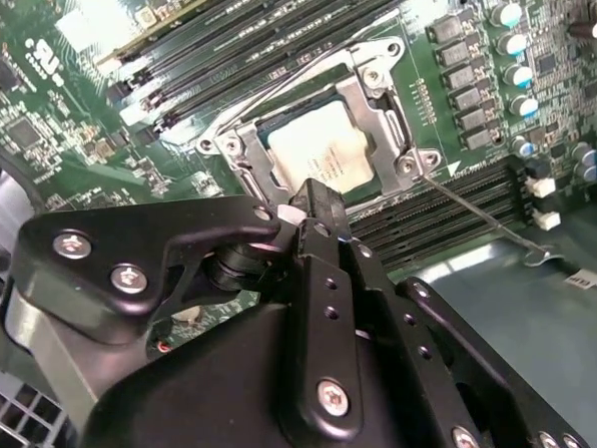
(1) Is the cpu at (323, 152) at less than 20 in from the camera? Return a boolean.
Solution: true
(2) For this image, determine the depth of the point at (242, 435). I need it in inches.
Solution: roughly 2.3 in
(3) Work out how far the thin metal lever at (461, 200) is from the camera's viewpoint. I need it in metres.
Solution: roughly 0.207 m
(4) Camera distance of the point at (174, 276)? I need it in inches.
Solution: roughly 3.7 in
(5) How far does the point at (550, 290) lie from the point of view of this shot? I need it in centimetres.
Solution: roughly 19.0 cm
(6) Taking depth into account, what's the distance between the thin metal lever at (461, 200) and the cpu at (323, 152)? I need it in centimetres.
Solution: roughly 7.9 cm
